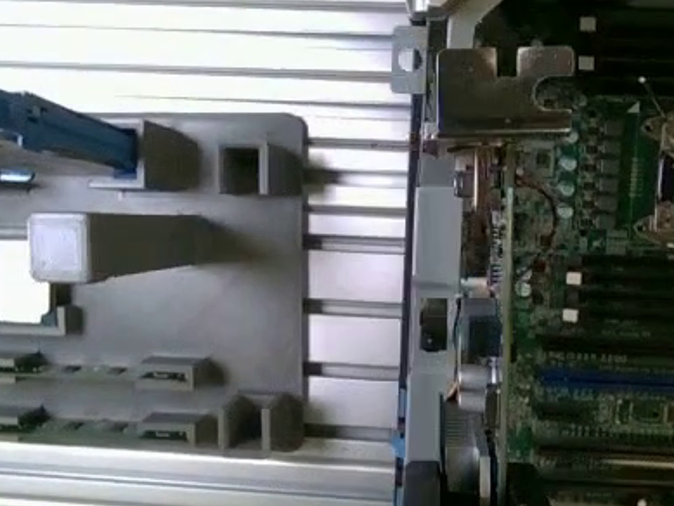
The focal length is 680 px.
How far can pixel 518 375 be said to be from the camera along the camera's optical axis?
1.261ft

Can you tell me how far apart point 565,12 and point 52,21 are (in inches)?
12.11

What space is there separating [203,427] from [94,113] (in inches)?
8.05

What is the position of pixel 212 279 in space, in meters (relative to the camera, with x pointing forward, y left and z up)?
(0.428, 0.075, -0.017)

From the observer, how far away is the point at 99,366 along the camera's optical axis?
438 millimetres

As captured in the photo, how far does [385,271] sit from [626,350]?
14.9cm

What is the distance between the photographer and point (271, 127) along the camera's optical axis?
1.381 feet

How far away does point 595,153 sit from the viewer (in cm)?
37.1

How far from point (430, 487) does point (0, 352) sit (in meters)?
0.38

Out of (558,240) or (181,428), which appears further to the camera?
(181,428)

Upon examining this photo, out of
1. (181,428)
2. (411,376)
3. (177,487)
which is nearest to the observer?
(411,376)

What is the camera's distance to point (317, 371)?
0.42m

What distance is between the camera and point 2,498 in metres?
0.47

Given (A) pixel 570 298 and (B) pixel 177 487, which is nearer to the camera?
(A) pixel 570 298

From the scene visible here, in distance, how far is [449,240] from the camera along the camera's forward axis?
239 mm

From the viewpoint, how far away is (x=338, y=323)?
422 mm

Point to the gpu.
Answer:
[446,290]

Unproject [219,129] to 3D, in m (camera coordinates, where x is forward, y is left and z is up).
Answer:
(0.425, 0.069, 0.073)
